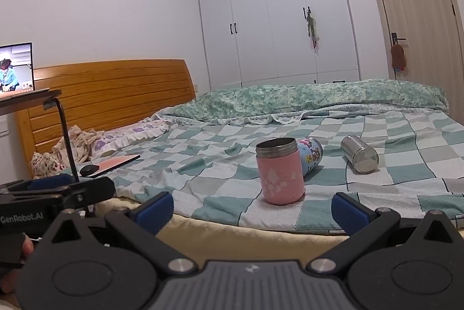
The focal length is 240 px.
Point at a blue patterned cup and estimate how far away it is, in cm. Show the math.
Location: (310, 152)
Edge pixels: (308, 137), (313, 168)
Apparent size = sqrt((313 - 308)^2 + (168 - 137)^2) = 31 px
Actual size: about 7.7 cm
Distance = focal length * actual size / apparent size = 240 * 7.7 / 31 = 59.6 cm
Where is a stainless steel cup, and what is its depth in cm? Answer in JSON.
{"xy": [359, 154], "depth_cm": 51.0}
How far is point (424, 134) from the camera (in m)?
0.618
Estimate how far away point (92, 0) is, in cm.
138.6
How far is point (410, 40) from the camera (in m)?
1.855
